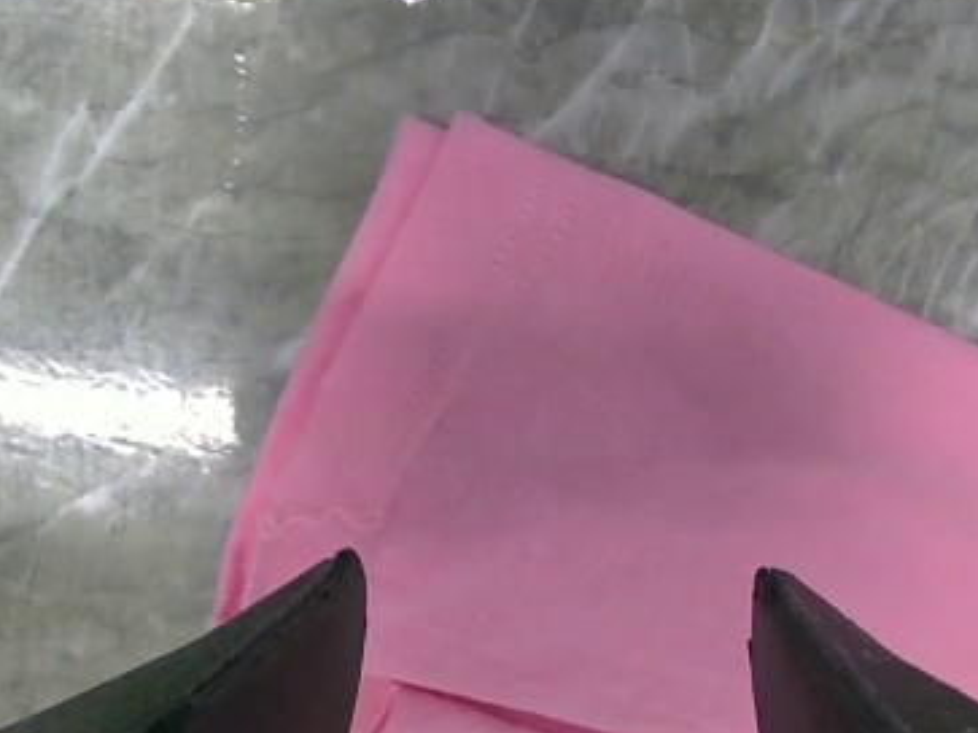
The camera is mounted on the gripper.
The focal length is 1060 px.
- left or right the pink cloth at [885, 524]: right
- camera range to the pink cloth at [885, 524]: 0.218 m
